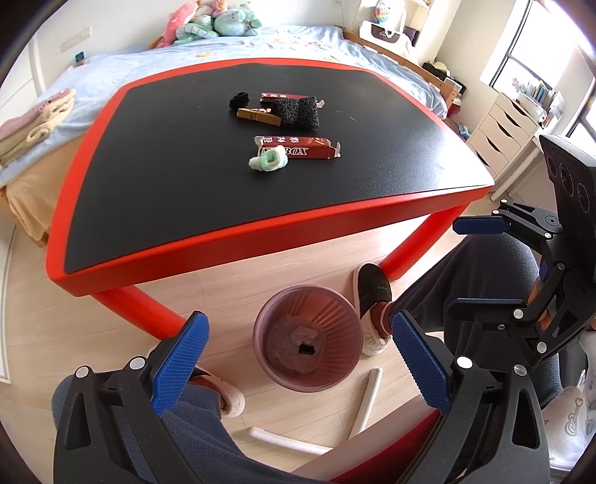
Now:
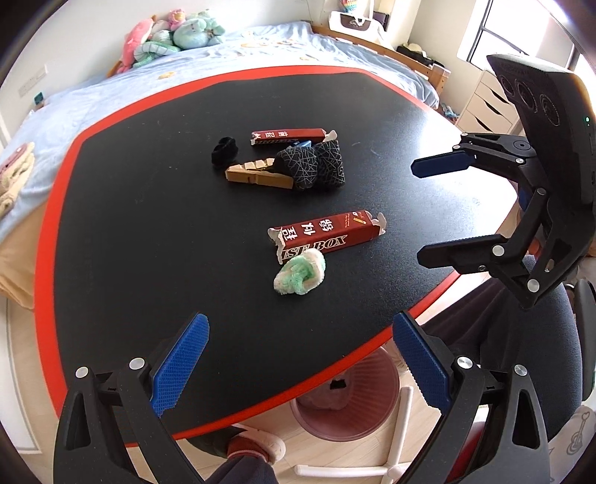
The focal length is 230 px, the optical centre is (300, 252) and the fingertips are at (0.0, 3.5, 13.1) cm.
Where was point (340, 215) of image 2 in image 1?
[306, 137]
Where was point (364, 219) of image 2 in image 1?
[323, 142]
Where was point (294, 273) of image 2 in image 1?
[263, 156]
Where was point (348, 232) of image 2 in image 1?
[309, 147]
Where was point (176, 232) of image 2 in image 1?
[194, 138]
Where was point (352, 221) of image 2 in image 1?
[314, 141]
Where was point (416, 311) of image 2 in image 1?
[355, 206]
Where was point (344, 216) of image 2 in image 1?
[308, 138]
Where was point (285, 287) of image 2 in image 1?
[255, 164]
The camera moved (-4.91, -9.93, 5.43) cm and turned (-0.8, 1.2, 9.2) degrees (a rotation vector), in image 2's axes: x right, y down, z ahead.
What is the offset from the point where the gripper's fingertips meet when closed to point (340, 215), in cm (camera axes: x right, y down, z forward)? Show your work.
In image 1: (306, 137)
Lens distortion: too large to triangulate
Estimated depth ~ 17.3 cm
Right of the camera = (x - centre x) * depth / focal length = (340 - 300) * 17.3 / 230 = 3.0 cm
Down from the camera = (y - centre y) * depth / focal length = (215 - 252) * 17.3 / 230 = -2.8 cm
Offset = (right, down, depth) - fingertips = (3.0, -2.8, 17.3) - (0.0, 3.5, 13.1) = (3.0, -6.3, 4.2) cm
If I closed now, would that point be between the fingertips? no
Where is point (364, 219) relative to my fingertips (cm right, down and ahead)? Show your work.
In image 1: (323, 142)
Lens distortion: too large to triangulate
Estimated depth ~ 17.4 cm
Right of the camera ~ 5.0 cm
Down from the camera ~ -2.6 cm
Offset = (right, down, depth) - fingertips = (5.0, -2.6, 17.4) - (0.0, 3.5, 13.1) = (5.0, -6.1, 4.3) cm
If I closed now, would that point be between the fingertips? no
